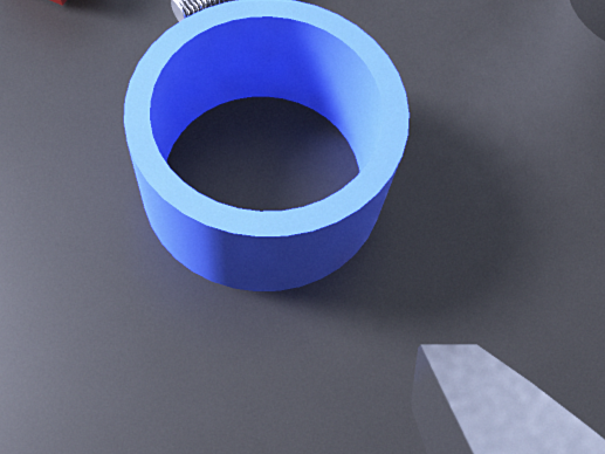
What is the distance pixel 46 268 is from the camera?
260mm

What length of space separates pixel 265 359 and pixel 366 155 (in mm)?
83

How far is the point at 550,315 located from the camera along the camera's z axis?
0.267 meters

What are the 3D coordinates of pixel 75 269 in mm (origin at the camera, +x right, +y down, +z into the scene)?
(-82, 16, 260)

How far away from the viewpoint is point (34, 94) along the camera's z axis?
0.291 metres

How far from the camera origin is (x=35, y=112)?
0.941 ft

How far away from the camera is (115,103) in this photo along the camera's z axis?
29.1cm

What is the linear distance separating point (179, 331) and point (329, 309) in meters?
0.053

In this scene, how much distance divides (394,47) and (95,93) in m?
0.127

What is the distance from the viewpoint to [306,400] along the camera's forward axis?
24.7 centimetres

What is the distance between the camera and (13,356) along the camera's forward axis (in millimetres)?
245

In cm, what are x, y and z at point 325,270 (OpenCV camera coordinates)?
(0.8, 1.5, 26.1)

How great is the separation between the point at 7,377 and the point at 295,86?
0.498 ft

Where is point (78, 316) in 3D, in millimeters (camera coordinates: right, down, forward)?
(-79, 32, 253)

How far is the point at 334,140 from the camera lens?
0.291 metres

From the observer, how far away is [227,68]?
27.6 centimetres
